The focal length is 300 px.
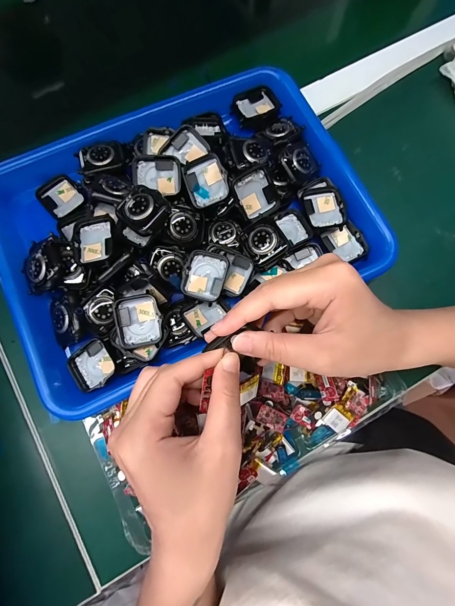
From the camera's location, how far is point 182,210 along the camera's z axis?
0.870 ft

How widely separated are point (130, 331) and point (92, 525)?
175 mm

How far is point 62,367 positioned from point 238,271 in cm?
16.9

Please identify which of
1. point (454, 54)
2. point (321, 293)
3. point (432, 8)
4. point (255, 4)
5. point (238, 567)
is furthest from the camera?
point (255, 4)

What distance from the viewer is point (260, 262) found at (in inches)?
10.14

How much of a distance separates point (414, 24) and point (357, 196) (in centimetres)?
112.2

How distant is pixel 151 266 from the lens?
0.255 metres

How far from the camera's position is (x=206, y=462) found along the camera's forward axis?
0.160 metres

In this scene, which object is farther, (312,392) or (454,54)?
(454,54)

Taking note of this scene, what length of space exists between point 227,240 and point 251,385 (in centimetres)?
13.4

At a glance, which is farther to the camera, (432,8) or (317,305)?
(432,8)

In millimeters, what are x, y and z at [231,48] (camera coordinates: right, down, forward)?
(21, -1425, 1670)

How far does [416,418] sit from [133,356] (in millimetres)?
408

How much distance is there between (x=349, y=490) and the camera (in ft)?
0.840

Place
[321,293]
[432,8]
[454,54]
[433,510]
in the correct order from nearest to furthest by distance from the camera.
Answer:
1. [321,293]
2. [433,510]
3. [454,54]
4. [432,8]

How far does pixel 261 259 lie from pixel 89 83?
1696 mm

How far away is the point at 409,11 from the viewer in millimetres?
916

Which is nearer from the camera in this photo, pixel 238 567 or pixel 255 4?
pixel 238 567

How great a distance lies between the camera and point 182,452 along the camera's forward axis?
158 millimetres

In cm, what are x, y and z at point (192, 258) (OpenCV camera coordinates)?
(-3.1, -3.9, 25.9)

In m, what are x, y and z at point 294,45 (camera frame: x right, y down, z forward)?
(0.341, -1.316, 1.525)

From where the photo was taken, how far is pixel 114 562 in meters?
0.258

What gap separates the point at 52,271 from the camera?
24.1 centimetres
